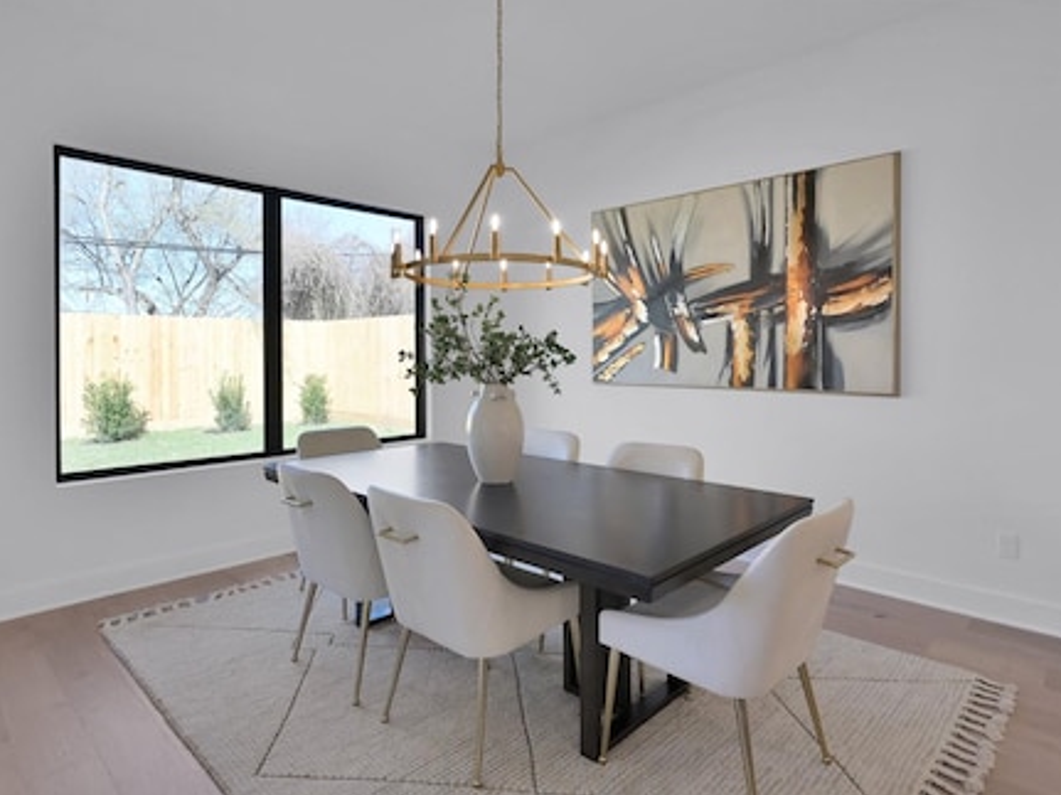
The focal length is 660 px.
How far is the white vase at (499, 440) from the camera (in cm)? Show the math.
Edge pixels: (495, 383), (495, 484)
Real span ≈ 37.8 cm
Apparent span = 484 − 383 = 101 px
Depth = focal length × real span / apparent span = 660 × 37.8 / 101 = 247.0 cm
